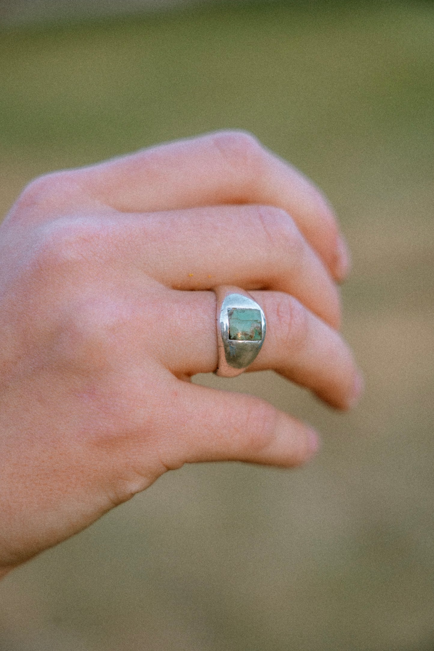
<question>Tell me the distance from the viewpoint to the ring at (237, 330). Roughly is fine.</question>
<answer>~172mm</answer>
<question>Distance of the point at (97, 191) from camera < 300mm?</question>
<answer>yes</answer>
<question>Judge whether the point at (315, 345) lies more than 80mm away from the camera.</question>
<answer>yes</answer>
<question>Give the depth of the point at (31, 422) relative to the camera. Roughly is fine.</question>
<answer>~170mm</answer>
<question>What's the depth of the point at (114, 365) in this frame? Roughly is fine.</question>
<answer>~169mm</answer>
<question>What's the length of the vector from the ring at (237, 330) to the point at (114, 365)? Roughly is fine.</question>
<answer>~30mm</answer>
<question>How far would I have to move to get from the point at (315, 345) to the point at (97, 191) in a straight line? Roughly is fine.</question>
<answer>~70mm</answer>
